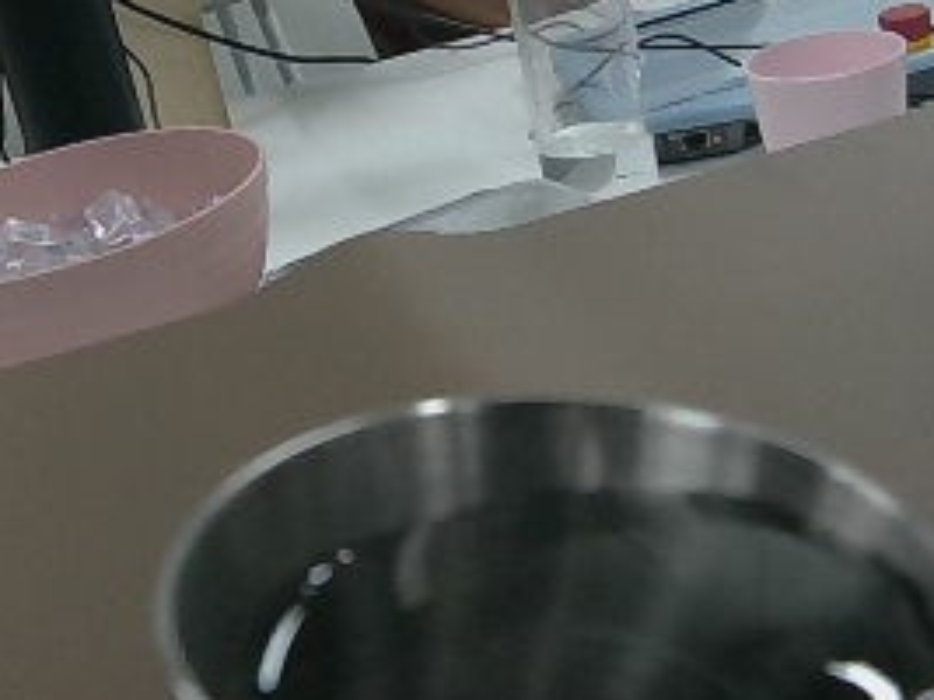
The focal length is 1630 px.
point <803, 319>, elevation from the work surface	0mm
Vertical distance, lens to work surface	218mm
